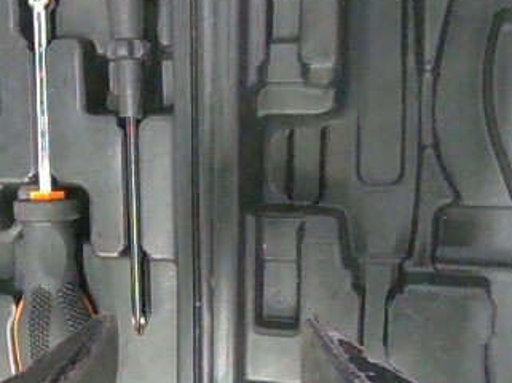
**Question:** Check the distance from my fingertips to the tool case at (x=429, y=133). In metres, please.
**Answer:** 0.110 metres.

